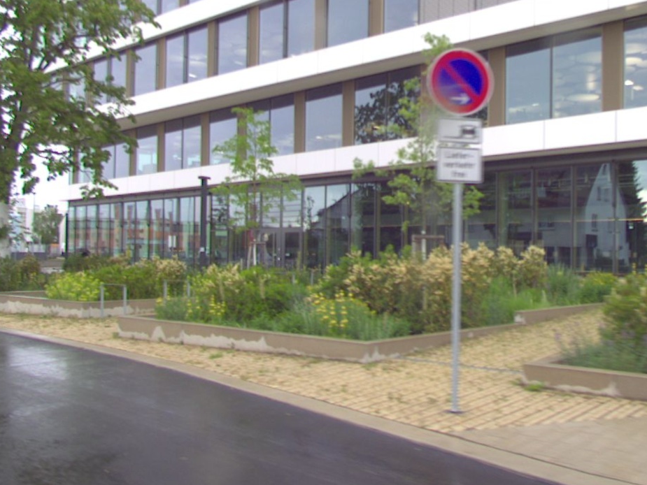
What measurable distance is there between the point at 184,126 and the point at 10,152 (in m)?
17.1

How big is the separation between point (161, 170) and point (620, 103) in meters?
29.0

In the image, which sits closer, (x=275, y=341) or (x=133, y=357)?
(x=275, y=341)

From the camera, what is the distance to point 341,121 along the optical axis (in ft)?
108

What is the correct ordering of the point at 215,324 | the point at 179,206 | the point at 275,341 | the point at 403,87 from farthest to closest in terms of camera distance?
the point at 179,206, the point at 215,324, the point at 275,341, the point at 403,87

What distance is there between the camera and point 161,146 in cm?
4417

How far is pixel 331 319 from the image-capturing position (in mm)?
10071

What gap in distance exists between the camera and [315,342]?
11.2 metres

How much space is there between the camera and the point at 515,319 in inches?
499

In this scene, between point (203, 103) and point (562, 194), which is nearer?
point (562, 194)

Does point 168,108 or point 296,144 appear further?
point 168,108

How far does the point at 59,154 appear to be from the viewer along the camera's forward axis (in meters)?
27.2

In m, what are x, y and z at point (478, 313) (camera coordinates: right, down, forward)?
(2.57, 1.13, 11.32)

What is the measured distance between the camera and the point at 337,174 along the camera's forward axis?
32.4 metres

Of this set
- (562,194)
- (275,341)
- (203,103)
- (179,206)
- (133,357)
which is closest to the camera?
(562,194)

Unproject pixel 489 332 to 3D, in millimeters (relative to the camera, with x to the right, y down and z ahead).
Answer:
(2679, 1399, 11015)

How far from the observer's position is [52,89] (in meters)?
28.1

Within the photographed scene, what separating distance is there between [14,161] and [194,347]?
1592cm

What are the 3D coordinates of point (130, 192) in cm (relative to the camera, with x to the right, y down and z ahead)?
(-1224, -310, 4587)

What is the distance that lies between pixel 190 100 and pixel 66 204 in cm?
1840

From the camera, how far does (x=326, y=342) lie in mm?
11038

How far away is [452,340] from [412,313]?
1.36m

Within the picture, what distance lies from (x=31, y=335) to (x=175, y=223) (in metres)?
29.2
